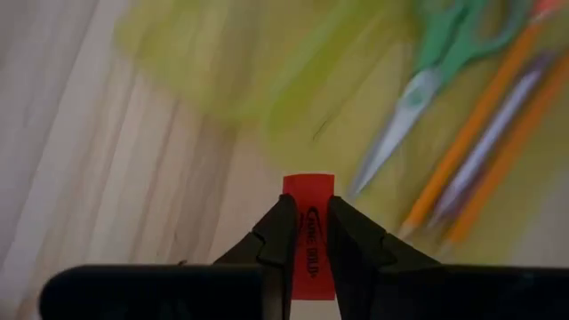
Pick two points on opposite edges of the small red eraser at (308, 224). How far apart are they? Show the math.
Real size: about 4.5 cm
Edge pixels: (308, 174), (309, 300)
Size in the image = sqrt((309 - 308)^2 + (300 - 174)^2) = 126 px
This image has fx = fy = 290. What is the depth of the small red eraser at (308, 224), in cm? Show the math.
Depth = focal length * real size / size in the image = 290 * 4.5 / 126 = 10.4 cm
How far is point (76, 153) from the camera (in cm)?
20.9
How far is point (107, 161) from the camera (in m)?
0.205
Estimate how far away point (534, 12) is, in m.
0.191
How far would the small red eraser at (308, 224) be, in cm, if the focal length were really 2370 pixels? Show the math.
Depth = focal length * real size / size in the image = 2370 * 4.5 / 126 = 84.6 cm
